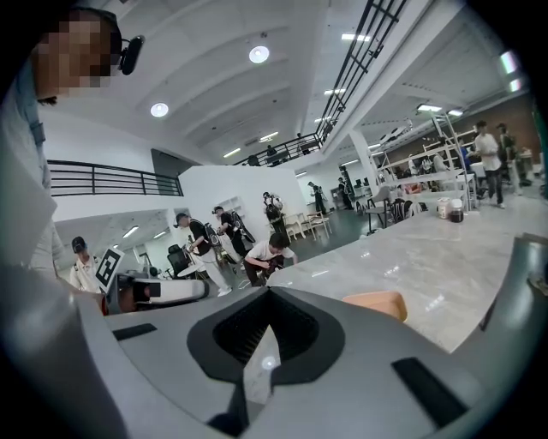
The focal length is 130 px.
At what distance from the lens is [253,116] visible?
4.571 meters

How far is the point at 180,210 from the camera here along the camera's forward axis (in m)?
3.778

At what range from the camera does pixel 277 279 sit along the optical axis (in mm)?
639

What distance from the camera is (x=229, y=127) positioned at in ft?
15.914

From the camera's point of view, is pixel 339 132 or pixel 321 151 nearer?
pixel 339 132

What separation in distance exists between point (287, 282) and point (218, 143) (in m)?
7.112

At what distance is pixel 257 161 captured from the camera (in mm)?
5033

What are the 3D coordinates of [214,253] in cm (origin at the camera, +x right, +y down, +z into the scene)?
(-97.5, 50.0, 214.9)

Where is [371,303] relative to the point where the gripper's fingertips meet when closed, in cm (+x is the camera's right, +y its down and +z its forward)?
(28.4, 16.1, 16.3)

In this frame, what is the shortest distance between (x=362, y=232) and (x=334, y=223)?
4.311 feet

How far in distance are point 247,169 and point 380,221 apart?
142.92 inches

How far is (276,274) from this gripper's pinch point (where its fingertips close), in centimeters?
63.8

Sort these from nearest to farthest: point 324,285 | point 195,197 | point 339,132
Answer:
point 324,285
point 339,132
point 195,197

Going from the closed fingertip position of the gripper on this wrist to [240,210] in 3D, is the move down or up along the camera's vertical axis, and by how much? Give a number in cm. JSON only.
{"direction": "up", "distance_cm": 46.8}

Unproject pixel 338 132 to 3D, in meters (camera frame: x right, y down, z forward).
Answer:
(1.940, -2.616, 2.974)

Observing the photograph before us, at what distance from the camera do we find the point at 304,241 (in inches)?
126.49

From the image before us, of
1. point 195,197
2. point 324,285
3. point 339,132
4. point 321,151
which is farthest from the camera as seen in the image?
point 321,151

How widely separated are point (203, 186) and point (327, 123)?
4619 millimetres

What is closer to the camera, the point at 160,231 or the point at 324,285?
the point at 324,285

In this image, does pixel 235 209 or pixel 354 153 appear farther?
pixel 354 153

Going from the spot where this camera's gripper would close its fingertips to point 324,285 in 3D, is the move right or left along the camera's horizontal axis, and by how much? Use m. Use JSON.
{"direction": "right", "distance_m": 0.221}

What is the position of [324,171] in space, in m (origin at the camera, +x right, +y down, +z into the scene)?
(2.213, -2.171, 4.797)

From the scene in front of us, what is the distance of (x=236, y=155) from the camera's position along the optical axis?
5.905m

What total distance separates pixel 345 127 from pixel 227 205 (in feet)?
12.802

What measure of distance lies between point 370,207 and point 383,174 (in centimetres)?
142.9

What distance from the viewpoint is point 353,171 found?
15.321ft

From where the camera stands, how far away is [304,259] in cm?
232.4
